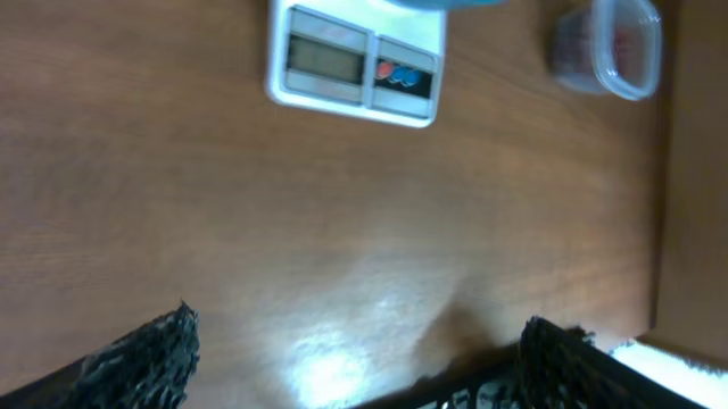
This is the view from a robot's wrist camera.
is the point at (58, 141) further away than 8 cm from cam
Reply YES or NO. YES.
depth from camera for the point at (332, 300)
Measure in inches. Roughly 11.8 in.
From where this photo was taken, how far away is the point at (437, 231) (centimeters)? Roughly 36.7 cm.
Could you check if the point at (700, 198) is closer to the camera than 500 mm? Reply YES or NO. NO.
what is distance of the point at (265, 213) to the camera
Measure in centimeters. Roughly 26.3 cm.
